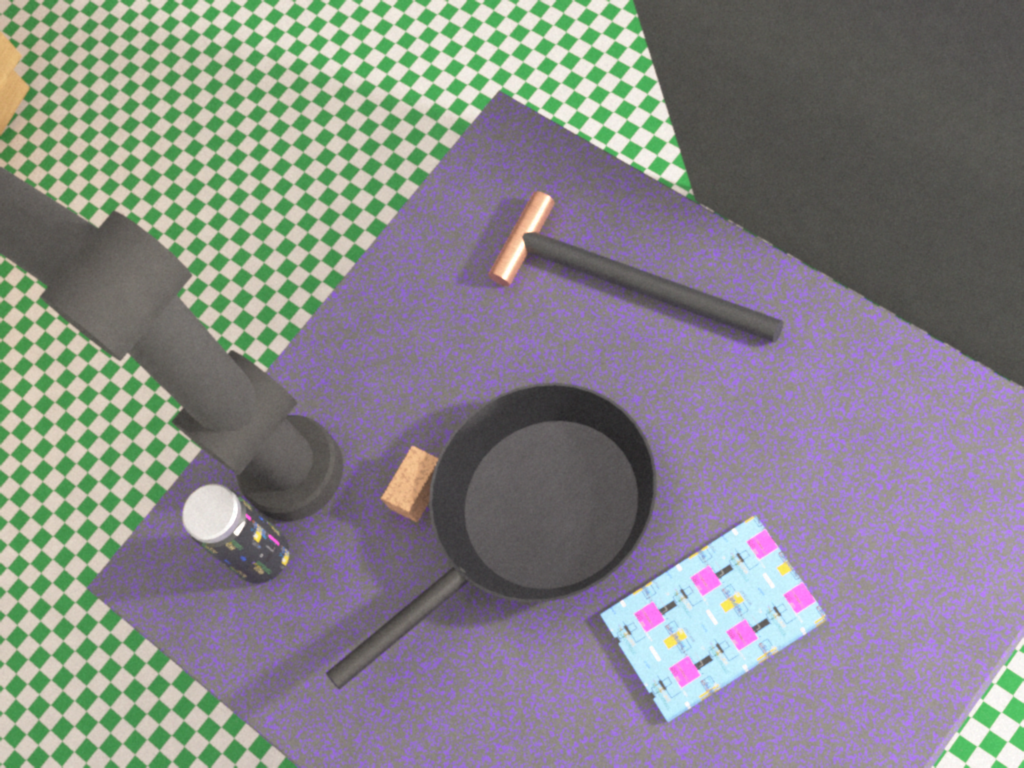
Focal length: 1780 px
**Question:** More than 370 cm between the camera and the pan @ column 530, row 504? Answer yes or no.
**Answer:** No

**Question:** What's the depth to the box @ column 411, row 484, in centimetres?
**Answer:** 187

**Question:** Distance from camera: which is greater, the spot at column 182, row 441 or the hammer @ column 619, row 274?
**Answer:** spot at column 182, row 441

**Question:** The spot at column 944, row 417 is how far from the camera, in centimetres?
**Answer:** 179

**Question:** For my depth test, please say which of the spot at column 266, row 354 and the book @ column 713, row 617 is the farther object.
**Answer:** spot at column 266, row 354

**Question:** Which has more distance from the camera: the spot at column 681, row 581 or the spot at column 109, row 106?
**Answer:** spot at column 109, row 106

**Question:** Is the spot at column 171, row 651 in front of the spot at column 799, row 127, as seen from the camera? Answer yes or no.
**Answer:** Yes

